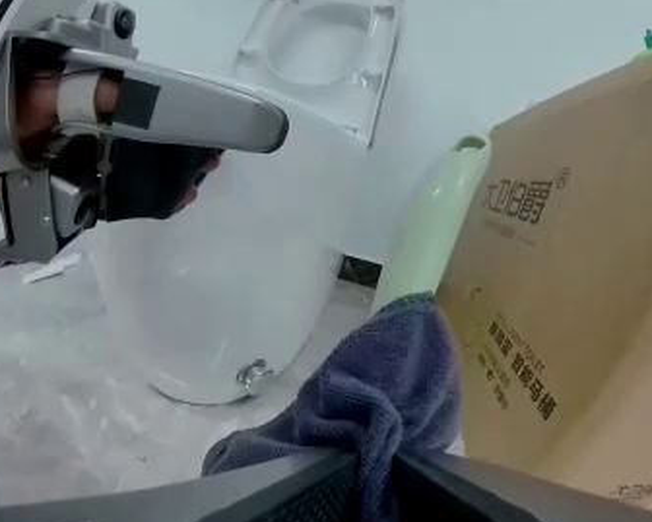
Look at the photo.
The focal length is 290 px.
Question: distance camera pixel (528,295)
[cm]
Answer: 37.7

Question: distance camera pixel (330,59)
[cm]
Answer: 68.4

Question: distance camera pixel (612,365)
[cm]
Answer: 19.2

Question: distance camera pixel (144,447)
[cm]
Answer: 32.9

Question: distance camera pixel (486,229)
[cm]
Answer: 63.6

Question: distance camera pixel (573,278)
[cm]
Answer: 28.5

